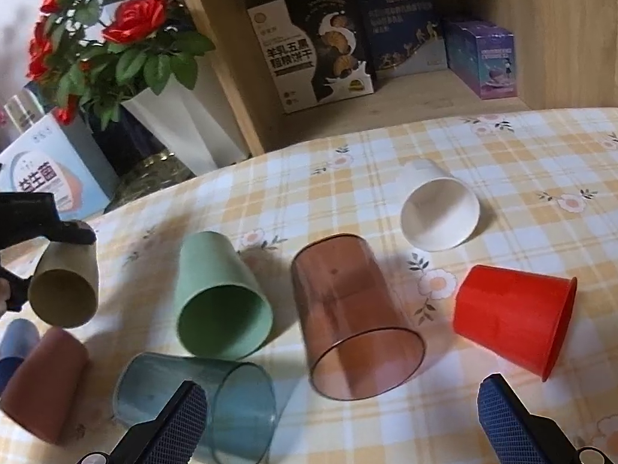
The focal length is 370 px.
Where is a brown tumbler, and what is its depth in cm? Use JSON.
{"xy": [363, 348], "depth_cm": 21.3}
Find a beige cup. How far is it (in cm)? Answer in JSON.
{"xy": [63, 288], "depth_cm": 27.4}
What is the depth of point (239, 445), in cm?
20.6
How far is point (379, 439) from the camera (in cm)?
21.3
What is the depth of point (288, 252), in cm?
34.4
